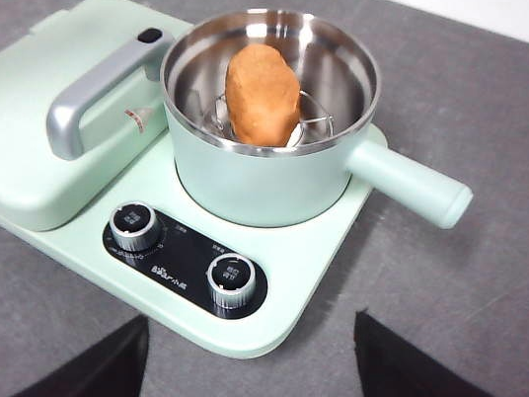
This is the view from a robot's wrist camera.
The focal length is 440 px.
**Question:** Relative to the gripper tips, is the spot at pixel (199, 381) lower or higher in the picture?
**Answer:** The spot at pixel (199, 381) is lower in the picture.

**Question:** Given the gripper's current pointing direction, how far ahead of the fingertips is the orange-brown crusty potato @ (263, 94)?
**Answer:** Something like 0.215 m.

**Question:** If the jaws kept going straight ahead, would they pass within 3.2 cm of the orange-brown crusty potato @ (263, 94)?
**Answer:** No.

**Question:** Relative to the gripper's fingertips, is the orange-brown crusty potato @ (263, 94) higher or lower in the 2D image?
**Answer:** The orange-brown crusty potato @ (263, 94) is higher in the 2D image.

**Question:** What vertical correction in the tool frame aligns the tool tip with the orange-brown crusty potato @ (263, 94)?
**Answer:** It's 0.043 m up.

